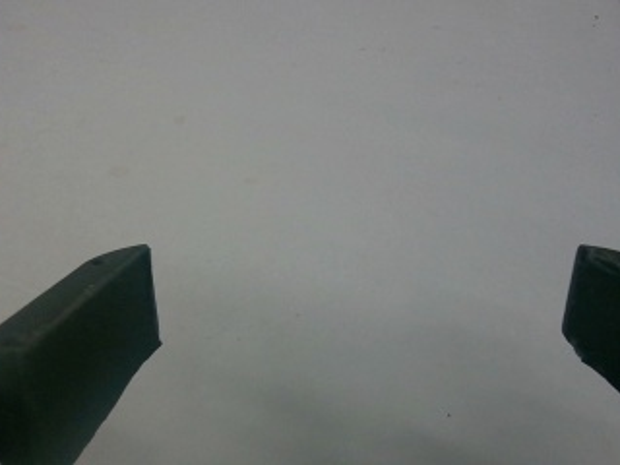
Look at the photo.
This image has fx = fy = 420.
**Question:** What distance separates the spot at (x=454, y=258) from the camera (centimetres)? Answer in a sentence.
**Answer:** The distance between the lens and the spot at (x=454, y=258) is 16.0cm.

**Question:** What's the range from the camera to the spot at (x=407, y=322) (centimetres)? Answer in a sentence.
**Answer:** The spot at (x=407, y=322) has a depth from the camera of 14.3cm.

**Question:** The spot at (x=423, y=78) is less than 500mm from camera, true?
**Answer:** Yep

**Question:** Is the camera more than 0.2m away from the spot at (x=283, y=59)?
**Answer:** Yep

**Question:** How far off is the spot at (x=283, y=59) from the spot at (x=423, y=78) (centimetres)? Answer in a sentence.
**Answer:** The actual distance between the spot at (x=423, y=78) and the spot at (x=283, y=59) is close to 8.3cm.

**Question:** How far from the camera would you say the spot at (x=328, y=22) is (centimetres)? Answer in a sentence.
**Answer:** The spot at (x=328, y=22) is at a depth of 28.6cm.

